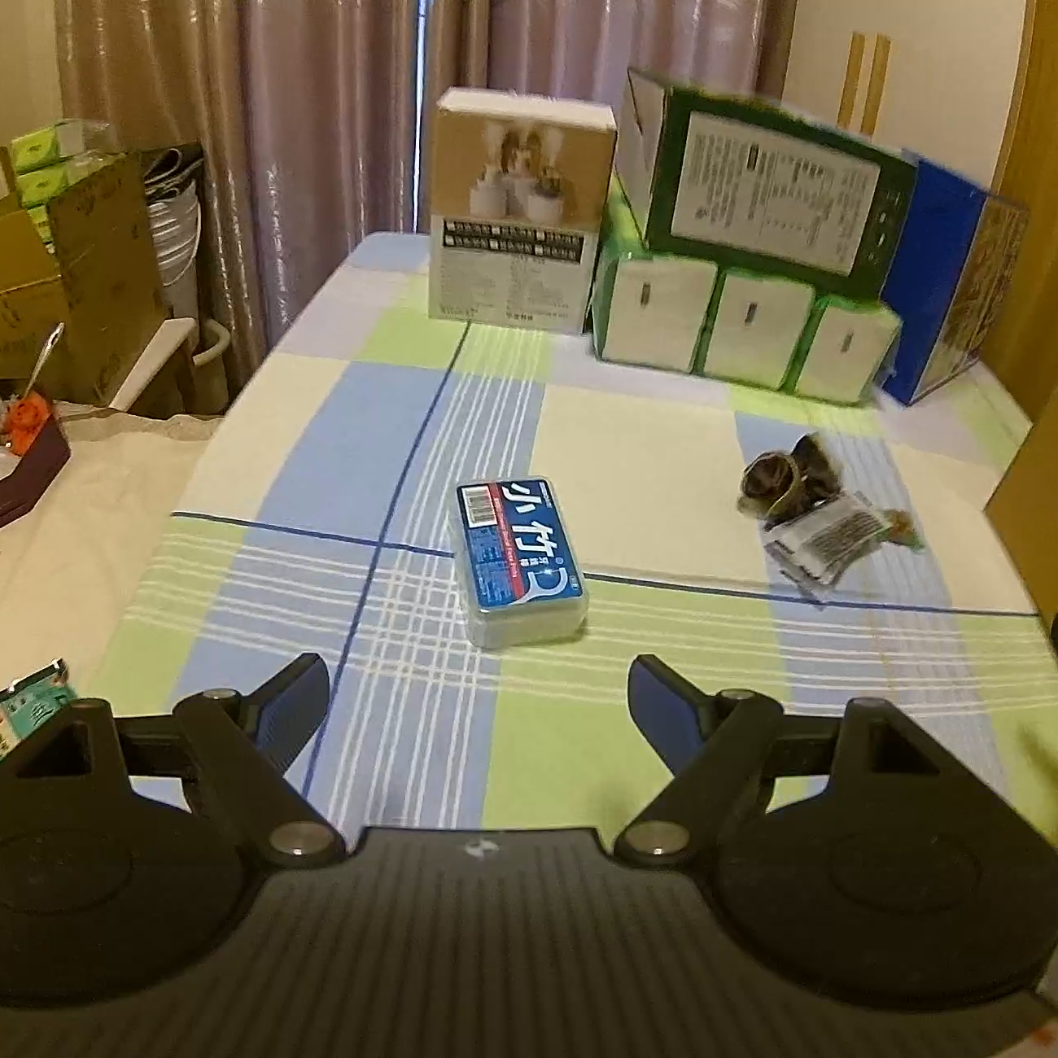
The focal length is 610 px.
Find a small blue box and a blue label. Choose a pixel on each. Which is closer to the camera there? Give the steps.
Small blue box: at (959, 244), depth ≈ 35.2 cm
Blue label: at (521, 560), depth ≈ 28.1 cm
Comparison: 28.1 < 35.2
Answer: blue label
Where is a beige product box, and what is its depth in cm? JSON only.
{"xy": [521, 167], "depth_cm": 39.2}
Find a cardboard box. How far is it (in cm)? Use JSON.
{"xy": [733, 181], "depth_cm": 35.0}
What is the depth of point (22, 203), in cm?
84.3
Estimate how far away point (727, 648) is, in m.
0.29
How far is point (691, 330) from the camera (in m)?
0.43
